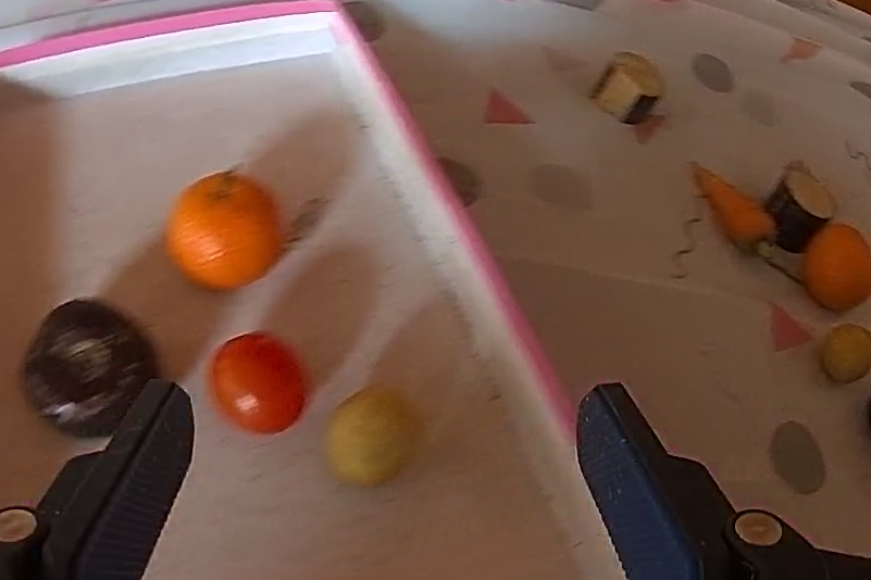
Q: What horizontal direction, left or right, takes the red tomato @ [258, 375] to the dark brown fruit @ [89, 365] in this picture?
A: left
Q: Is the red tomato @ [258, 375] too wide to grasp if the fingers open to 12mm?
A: yes
